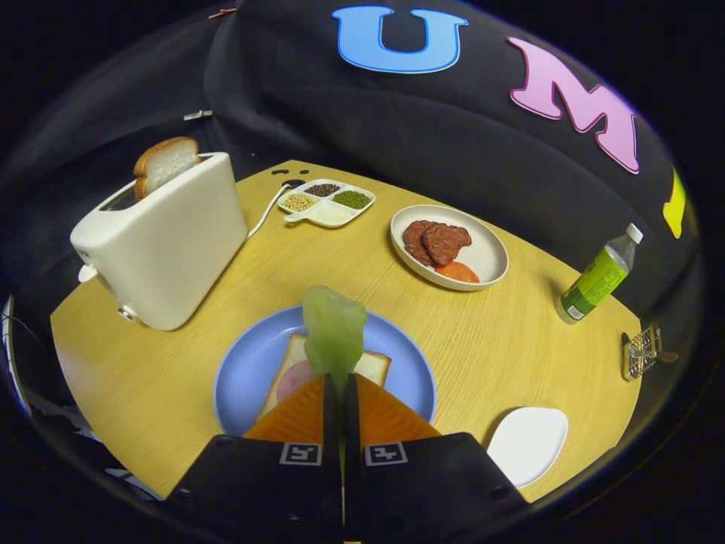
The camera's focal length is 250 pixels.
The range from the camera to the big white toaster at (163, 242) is 17.9 centimeters.
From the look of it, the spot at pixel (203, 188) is 21.5 centimeters from the camera.
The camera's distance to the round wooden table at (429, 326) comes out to 28.4 centimeters.
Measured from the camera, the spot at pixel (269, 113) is 58.5 centimeters away.
